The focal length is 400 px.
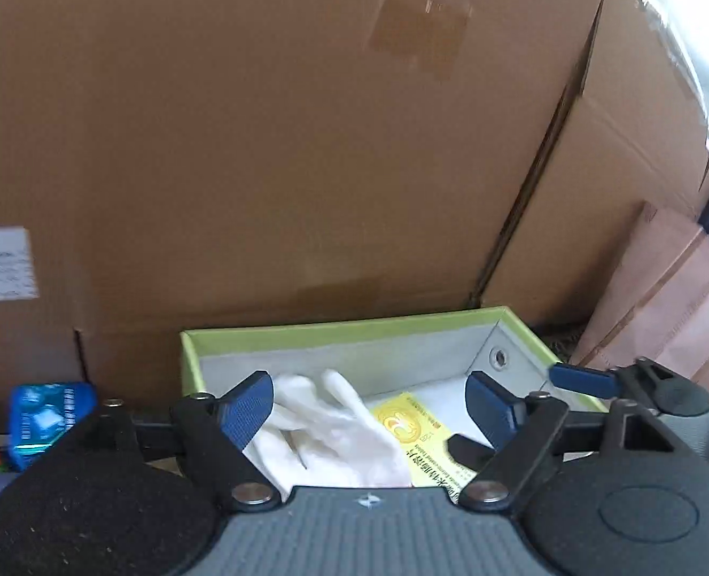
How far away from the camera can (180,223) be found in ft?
0.598

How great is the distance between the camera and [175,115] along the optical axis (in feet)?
0.490

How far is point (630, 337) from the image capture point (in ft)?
1.187

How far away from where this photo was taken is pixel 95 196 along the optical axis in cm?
14.9

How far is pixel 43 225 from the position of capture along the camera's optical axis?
0.140 meters

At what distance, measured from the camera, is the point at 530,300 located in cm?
42.5

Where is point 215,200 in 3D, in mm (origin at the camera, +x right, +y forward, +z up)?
(-69, 185, 43)

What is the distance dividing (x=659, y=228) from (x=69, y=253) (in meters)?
0.568

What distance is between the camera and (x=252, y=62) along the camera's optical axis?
0.499 feet

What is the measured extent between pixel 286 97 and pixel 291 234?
7.9 centimetres

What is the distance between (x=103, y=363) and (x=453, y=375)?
297 mm

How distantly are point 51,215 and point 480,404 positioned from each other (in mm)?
196

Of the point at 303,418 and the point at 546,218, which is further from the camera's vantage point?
the point at 546,218

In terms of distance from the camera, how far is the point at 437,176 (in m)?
0.255

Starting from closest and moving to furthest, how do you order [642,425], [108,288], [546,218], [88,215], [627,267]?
[642,425], [88,215], [108,288], [546,218], [627,267]

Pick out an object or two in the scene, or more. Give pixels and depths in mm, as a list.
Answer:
- soft white fabric glove [330, 427]: 247 mm

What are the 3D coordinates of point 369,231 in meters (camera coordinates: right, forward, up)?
(0.009, 0.253, 0.036)

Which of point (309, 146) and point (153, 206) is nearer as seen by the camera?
point (153, 206)
